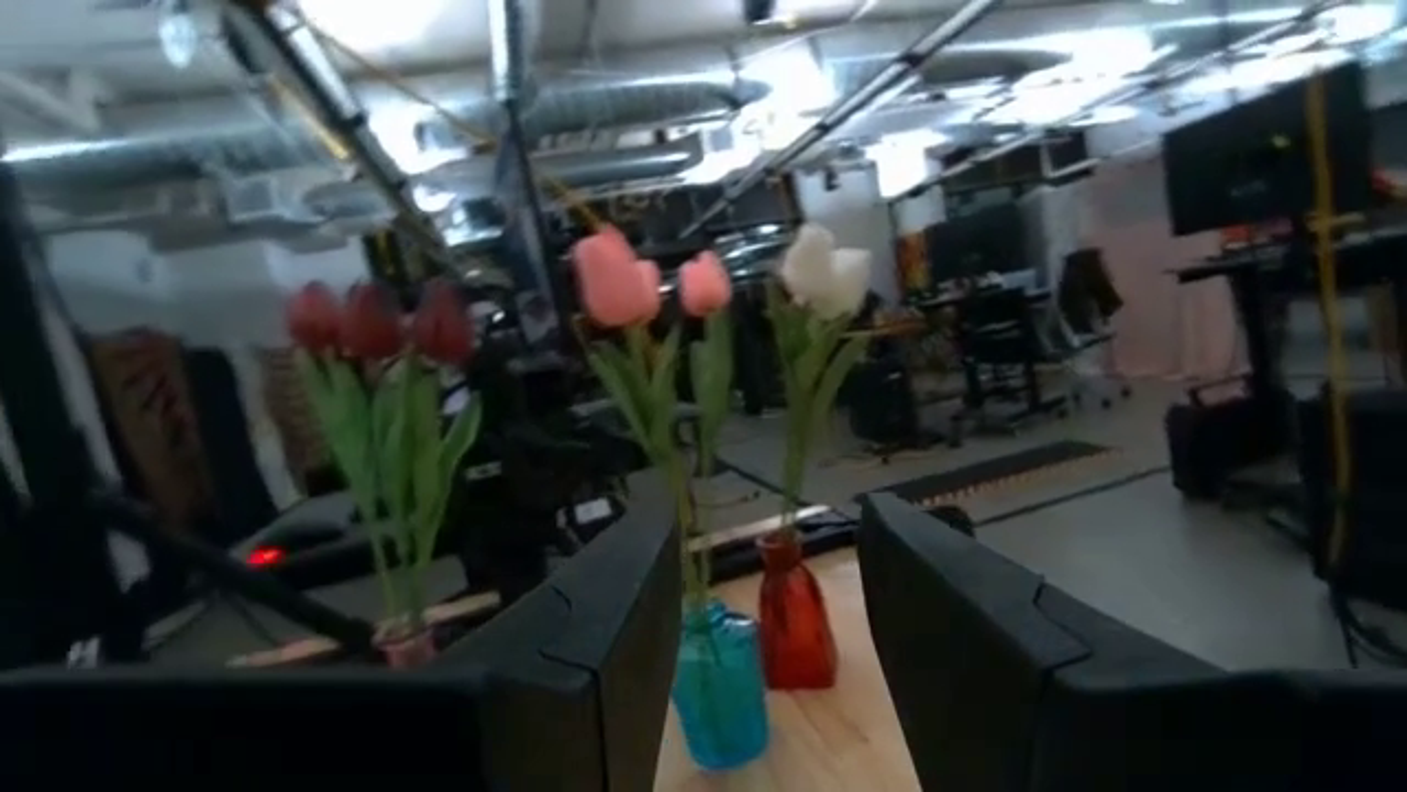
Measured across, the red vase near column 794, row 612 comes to 1.9 in.
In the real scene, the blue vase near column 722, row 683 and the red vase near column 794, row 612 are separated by 3.9 in, point to point.
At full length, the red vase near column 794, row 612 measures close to 4.6 in.
